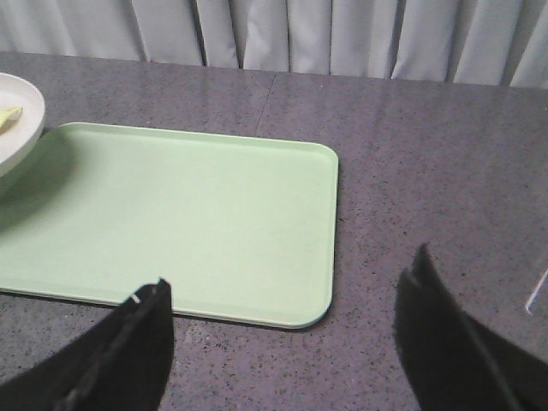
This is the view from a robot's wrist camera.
**depth of the spot at <408, 187>
A rough figure will do.**
49 cm

**Out of the spot at <101, 392> and the spot at <26, 86>, which is closer in?**
the spot at <101, 392>

**Can you tell if the spot at <47, 116> is more than 100 cm away from the camera?**
no

**Tell me the distance between the spot at <336, 180> and the spot at <419, 40>. A rough figure will do.**
34 cm

**I'd like the distance from the camera to the spot at <336, 180>. A rough figure will do.**
49 cm

**How far away does the spot at <419, 40> sit from the point where this was shot? A rough figure will do.**
68 cm

